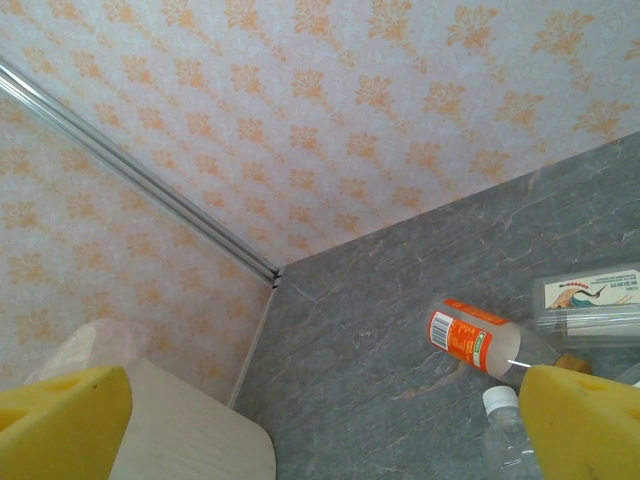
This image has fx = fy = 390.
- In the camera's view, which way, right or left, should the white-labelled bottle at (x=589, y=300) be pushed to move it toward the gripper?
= left
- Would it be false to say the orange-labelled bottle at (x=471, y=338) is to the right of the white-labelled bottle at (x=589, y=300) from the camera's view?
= yes
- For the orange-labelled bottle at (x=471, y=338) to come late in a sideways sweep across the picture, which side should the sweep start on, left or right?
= left
